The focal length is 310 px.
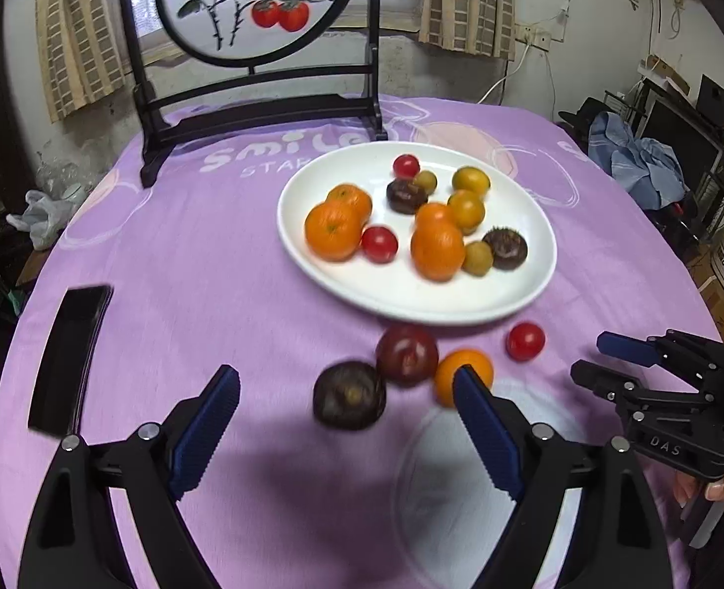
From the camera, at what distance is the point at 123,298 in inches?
8.62

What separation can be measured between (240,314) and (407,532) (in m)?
0.19

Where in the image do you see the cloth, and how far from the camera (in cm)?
(211, 270), 24.3 cm

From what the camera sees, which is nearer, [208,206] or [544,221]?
[544,221]

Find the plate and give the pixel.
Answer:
[399, 300]

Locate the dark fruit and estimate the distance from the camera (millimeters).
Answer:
(348, 394), 168 millimeters

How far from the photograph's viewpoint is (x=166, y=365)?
0.616ft

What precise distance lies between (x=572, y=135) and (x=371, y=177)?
47.29 inches

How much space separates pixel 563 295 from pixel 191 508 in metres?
0.34

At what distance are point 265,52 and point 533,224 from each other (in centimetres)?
38.8

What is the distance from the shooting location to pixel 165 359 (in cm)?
19.0

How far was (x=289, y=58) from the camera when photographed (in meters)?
0.76

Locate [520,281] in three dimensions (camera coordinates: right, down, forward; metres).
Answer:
(0.134, -0.010, 0.233)

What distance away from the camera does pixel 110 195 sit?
31.0 cm

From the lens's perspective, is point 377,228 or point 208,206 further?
point 208,206

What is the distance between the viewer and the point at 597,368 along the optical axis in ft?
0.49

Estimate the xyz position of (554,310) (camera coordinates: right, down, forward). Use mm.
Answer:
(172, 15, 234)

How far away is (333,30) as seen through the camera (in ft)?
2.31

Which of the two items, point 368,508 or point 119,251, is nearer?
point 368,508

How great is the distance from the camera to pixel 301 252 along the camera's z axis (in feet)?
0.72
